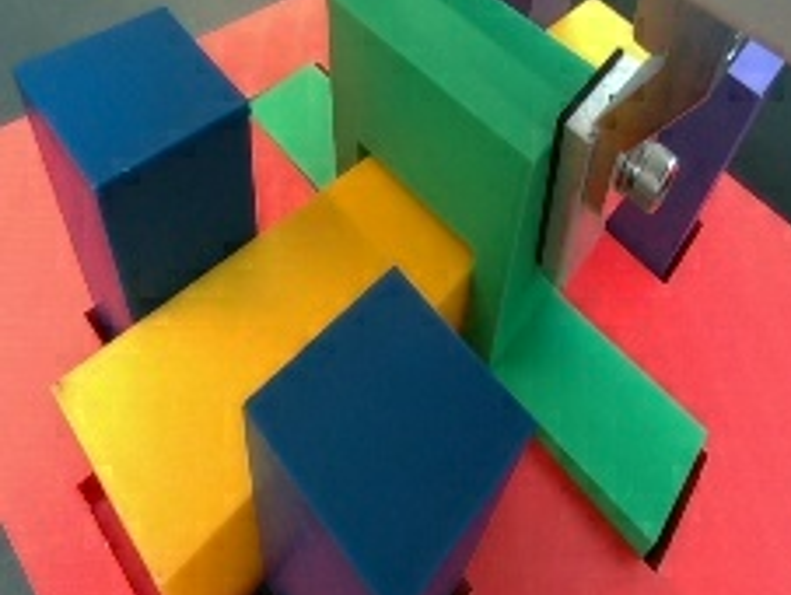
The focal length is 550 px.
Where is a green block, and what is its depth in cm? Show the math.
Location: (614, 428)
Edges: (556, 453), (640, 369)
Size in the image = √((640 - 556)² + (453 - 369)²) = 119 px
Real size ≈ 3.1 cm
Depth = focal length × real size / size in the image = 550 × 3.1 / 119 = 14.3 cm
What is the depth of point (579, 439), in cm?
13.5
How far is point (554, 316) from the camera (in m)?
0.153
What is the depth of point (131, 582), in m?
0.122
